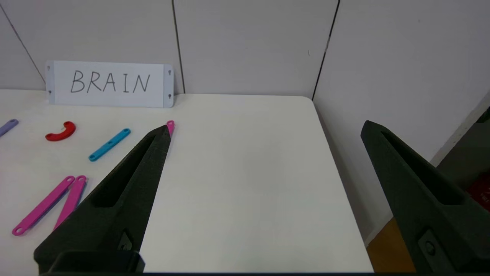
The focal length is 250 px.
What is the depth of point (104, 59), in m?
0.67
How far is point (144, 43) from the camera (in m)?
0.65
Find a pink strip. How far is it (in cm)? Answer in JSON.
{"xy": [29, 220], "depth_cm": 43.8}
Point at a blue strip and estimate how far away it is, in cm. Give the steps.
Location: (108, 146)
Endpoints: (90, 160), (129, 129)
Span in pixels = sqrt((129 - 90)^2 + (160 - 129)^2) = 50 px
Actual span ≈ 11.3 cm
Depth = focal length * actual span / span in pixels = 250 * 11.3 / 50 = 56.5 cm
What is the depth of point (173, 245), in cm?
42.9
